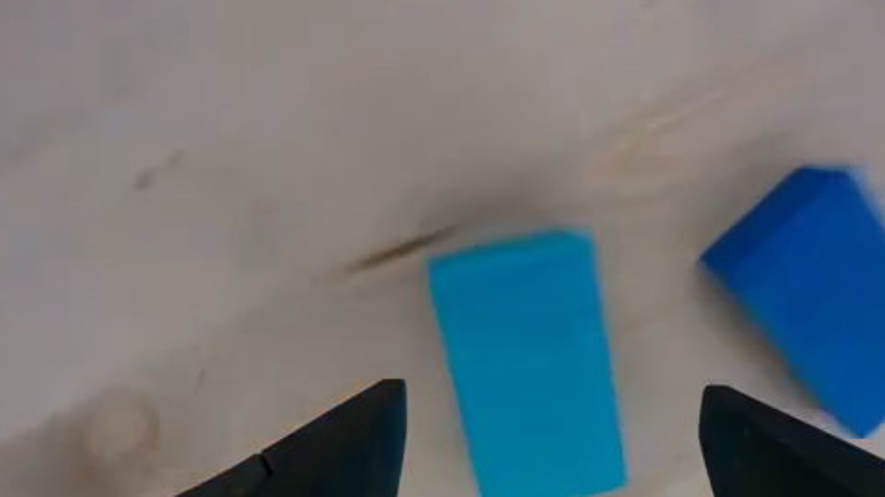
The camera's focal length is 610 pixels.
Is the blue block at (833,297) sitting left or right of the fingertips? right
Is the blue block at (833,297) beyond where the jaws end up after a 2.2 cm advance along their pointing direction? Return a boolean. true
